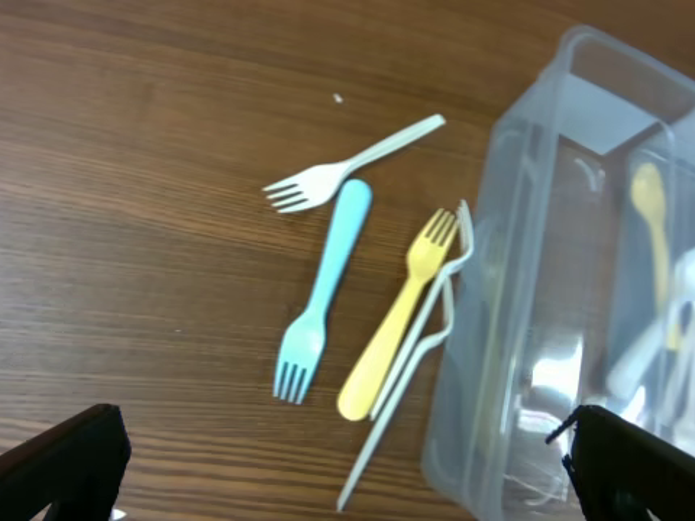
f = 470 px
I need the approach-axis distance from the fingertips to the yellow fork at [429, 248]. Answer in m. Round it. roughly 0.24 m
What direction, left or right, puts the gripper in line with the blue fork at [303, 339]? left
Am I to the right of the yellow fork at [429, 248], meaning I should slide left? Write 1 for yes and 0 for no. 0
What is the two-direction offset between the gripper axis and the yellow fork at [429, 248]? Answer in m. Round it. 0.06 m to the right, then 0.07 m down
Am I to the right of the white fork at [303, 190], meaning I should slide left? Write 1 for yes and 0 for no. 1
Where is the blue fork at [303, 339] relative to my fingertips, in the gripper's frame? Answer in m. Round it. 0.03 m to the left, then 0.10 m down, then 0.17 m forward
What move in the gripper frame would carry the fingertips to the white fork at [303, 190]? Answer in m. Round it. 0.03 m to the left, then 0.03 m down, then 0.24 m forward
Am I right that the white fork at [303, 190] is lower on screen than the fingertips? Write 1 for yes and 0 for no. 0
